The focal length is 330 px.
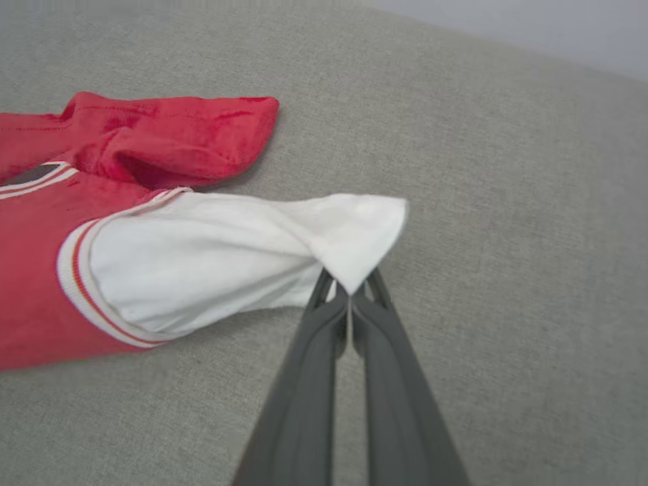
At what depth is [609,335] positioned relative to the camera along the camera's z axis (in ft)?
0.598

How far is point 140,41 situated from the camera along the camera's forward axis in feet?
0.987

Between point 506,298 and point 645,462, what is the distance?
0.112 m

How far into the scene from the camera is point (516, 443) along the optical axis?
0.167 metres

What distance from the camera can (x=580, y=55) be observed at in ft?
1.309

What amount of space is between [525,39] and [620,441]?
470 mm

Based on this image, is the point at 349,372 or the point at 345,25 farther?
the point at 345,25

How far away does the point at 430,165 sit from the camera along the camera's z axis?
0.230 meters

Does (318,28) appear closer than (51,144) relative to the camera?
No

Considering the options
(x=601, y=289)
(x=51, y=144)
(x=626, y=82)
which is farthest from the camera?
(x=626, y=82)

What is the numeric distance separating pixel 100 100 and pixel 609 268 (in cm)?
36.9

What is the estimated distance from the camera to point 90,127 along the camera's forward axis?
0.767ft

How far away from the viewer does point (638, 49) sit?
0.364 m

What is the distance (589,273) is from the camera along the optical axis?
196mm

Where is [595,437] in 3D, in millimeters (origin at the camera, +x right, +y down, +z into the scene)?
(147, 106, 165)

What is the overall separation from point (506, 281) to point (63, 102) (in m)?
0.360

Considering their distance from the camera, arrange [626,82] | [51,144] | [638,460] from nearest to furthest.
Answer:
1. [638,460]
2. [51,144]
3. [626,82]

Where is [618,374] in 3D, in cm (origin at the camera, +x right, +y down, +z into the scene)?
(17.0, 7.6, 17.5)

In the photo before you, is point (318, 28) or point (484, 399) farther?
point (318, 28)

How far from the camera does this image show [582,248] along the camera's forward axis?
203 mm

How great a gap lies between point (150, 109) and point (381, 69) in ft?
0.608

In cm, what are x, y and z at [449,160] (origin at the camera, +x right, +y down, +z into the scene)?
(9.0, -6.0, 23.2)

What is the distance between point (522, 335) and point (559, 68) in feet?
0.838
